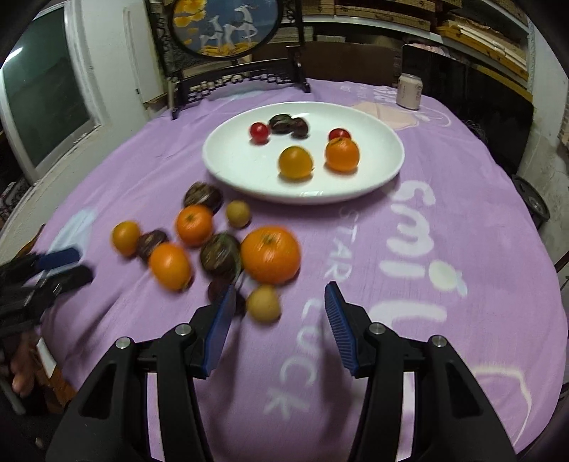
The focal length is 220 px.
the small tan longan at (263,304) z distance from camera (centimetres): 14
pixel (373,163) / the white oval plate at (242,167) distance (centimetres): 16
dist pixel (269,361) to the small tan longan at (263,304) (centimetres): 4
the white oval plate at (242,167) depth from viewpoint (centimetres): 26
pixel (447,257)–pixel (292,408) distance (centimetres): 18
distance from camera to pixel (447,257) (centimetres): 16
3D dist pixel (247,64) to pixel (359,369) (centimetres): 67
